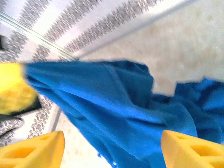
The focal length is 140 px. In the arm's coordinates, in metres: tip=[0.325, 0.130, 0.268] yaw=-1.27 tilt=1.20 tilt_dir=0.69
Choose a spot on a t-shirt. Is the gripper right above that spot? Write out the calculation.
T-shirt: pixel (112, 101)
Where the gripper would land: (214, 161)
Gap right in the image ≈ -0.014 m
Gap up in the image ≈ 0.037 m
Image right, in the arm's axes = (cos(yaw), sin(yaw)) = (cos(-1.27), sin(-1.27)) = (0.296, -0.955)
Image up, in the arm's axes = (-sin(yaw), cos(yaw)) = (0.955, 0.296)
Move = gap right × image right + gap up × image up = -0.014 × (0.296, -0.955) + 0.037 × (0.955, 0.296) = (0.031, 0.024) m
Goal = tip + move = (0.325, 0.130) + (0.031, 0.024) = (0.356, 0.154) m
Length of the move = √(0.031² + 0.024²) = 0.039 m
Lined up (within 0.02 m)? 0.039 ≥ 0.02, so no
